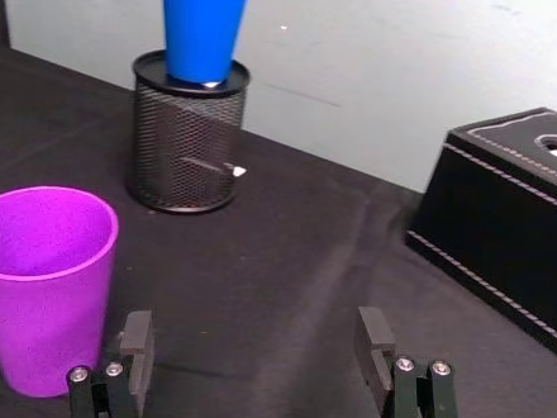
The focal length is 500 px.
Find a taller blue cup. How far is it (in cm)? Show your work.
Pixel: (208, 12)
Edges: (162, 9), (241, 19)
Apparent size = sqrt((241 - 162)^2 + (19 - 9)^2) = 80 px
Real size ≈ 5.2 cm
Distance from the camera = focal length * real size / apparent size = 500 * 5.2 / 80 = 32.5 cm
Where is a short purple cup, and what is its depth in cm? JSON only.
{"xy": [39, 285], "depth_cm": 17.9}
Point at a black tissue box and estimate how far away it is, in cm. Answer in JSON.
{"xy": [536, 228], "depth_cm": 29.0}
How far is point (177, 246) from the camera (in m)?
0.337
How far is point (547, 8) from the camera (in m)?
0.557
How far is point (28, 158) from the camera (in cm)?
41.1
